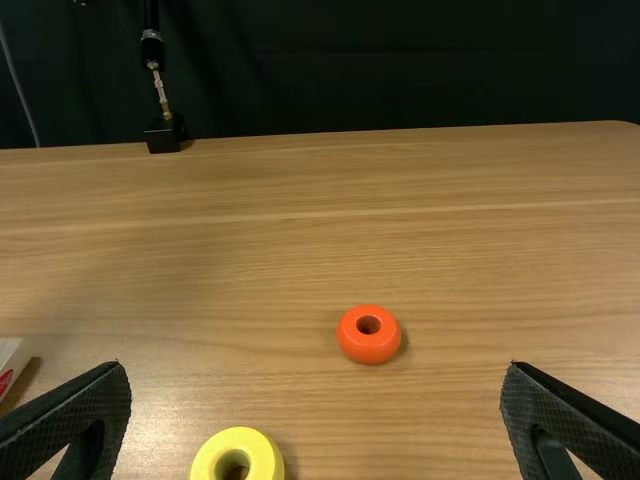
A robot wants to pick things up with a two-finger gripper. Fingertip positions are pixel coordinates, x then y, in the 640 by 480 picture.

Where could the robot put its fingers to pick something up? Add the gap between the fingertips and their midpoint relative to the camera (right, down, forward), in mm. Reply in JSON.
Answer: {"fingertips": [[323, 337], [414, 344]], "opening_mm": 63, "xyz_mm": [39, 70, 274]}

